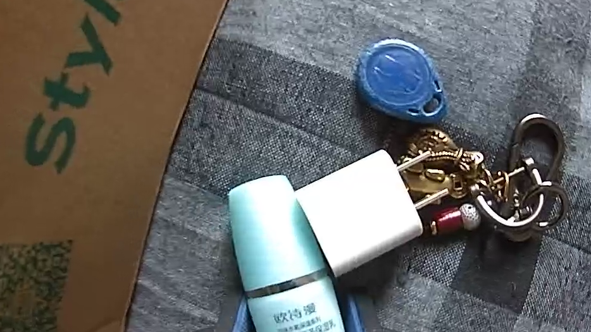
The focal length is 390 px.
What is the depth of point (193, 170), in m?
0.132
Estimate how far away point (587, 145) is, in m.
0.112
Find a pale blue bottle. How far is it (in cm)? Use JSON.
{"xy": [283, 269], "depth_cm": 10.7}
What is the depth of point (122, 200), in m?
0.107
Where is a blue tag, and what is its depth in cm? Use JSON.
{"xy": [395, 74], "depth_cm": 11.9}
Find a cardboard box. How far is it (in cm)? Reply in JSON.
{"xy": [19, 35], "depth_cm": 5.2}
